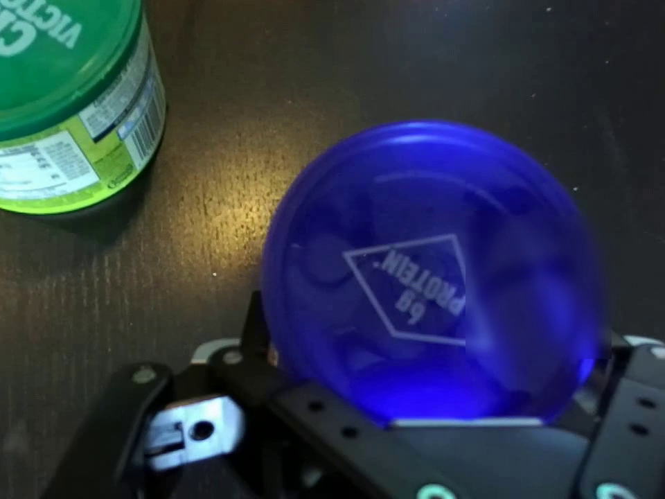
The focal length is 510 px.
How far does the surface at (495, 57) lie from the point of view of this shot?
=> 23.8cm.
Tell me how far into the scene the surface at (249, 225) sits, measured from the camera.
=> The surface at (249, 225) sits about 19.6cm away.
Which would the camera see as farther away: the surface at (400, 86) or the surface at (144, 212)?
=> the surface at (400, 86)
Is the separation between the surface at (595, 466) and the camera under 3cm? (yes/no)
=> no
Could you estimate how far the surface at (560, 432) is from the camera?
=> The depth is 9.7cm.
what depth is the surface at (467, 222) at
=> Approximately 14.8cm.
